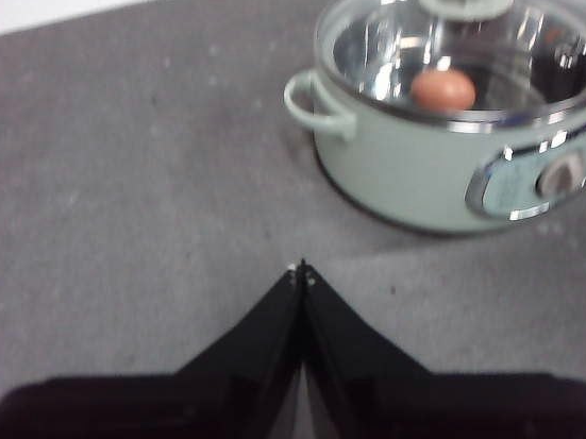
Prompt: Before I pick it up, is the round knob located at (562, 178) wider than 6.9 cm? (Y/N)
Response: N

